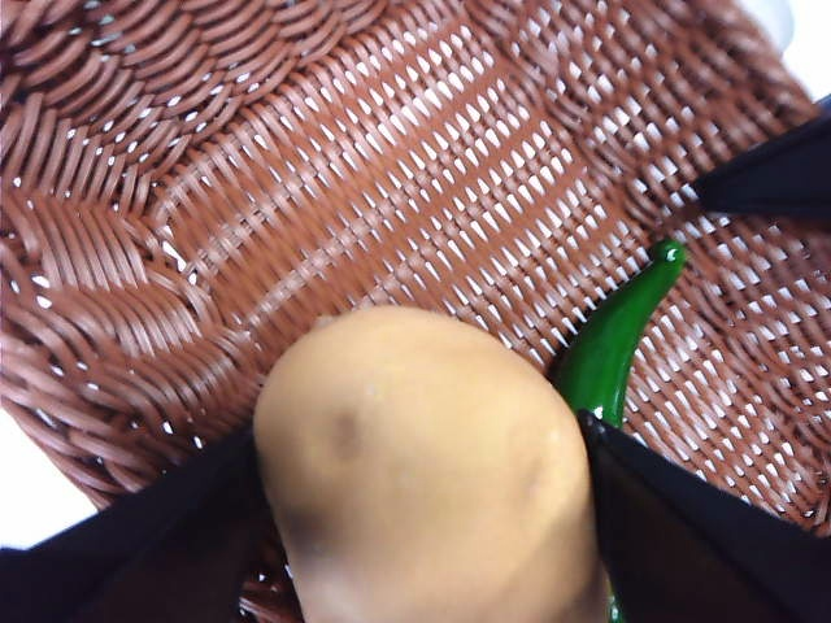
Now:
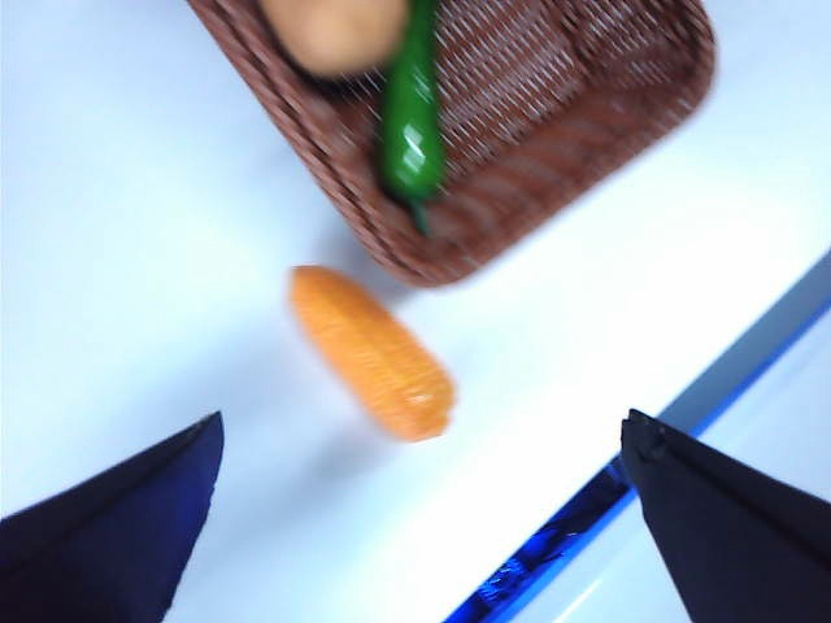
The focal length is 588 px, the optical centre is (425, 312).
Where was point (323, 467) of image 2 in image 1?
out of view
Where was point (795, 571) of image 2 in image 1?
on the gripper
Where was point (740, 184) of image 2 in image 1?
out of view
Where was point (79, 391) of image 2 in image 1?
out of view
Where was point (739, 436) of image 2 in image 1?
out of view
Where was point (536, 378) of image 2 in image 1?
out of view
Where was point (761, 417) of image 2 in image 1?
out of view
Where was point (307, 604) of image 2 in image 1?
out of view
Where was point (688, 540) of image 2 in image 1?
on the gripper
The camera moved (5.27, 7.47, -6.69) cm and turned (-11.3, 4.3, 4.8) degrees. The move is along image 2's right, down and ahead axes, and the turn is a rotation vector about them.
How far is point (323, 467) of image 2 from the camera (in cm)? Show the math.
Match in image 1: out of view, so can't triangulate
Depth by eye ≈ 34.9 cm
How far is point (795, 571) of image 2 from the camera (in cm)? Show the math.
Match in image 1: it moves with the camera, so can't triangulate
Depth by eye ≈ 6.0 cm
